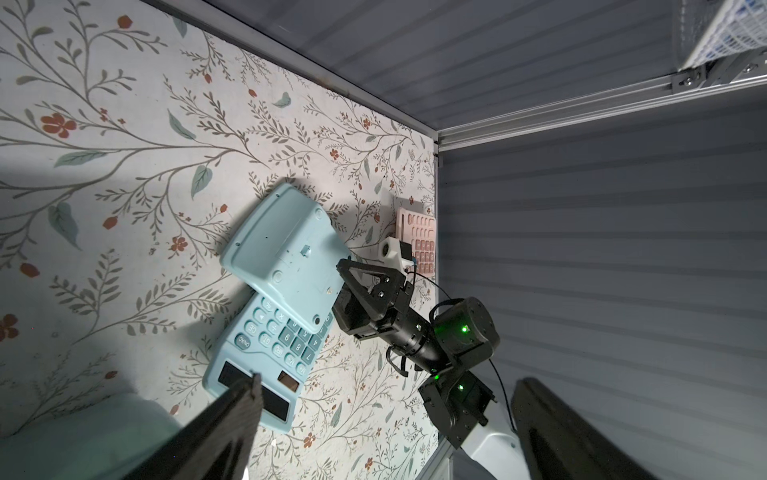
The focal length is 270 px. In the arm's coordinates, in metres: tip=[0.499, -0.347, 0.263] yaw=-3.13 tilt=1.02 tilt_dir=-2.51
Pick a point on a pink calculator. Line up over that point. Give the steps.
Pink calculator: at (416, 225)
Spot straight below the gripper: (170, 309)
Offset right in the picture ~ 0.381 m
Offset up in the picture ~ 0.098 m
Picture right, in the arm's axes = (cos(yaw), sin(yaw)) = (cos(-3.13), sin(-3.13)) = (-1.000, -0.012)
Picture up, in the arm's axes = (-sin(yaw), cos(yaw)) = (0.012, -1.000)
Move = offset right * picture right + offset up * picture up = 0.381 * (-1.000, -0.012) + 0.098 * (0.012, -1.000) = (-0.380, -0.103) m
New position = tip + move = (0.499, -0.347) + (-0.380, -0.103) = (0.119, -0.450) m
Distance to move = sqrt((-0.380)**2 + (-0.103)**2) = 0.394 m
Lined up before moving (within 0.02 m)? 0.394 >= 0.02, so no
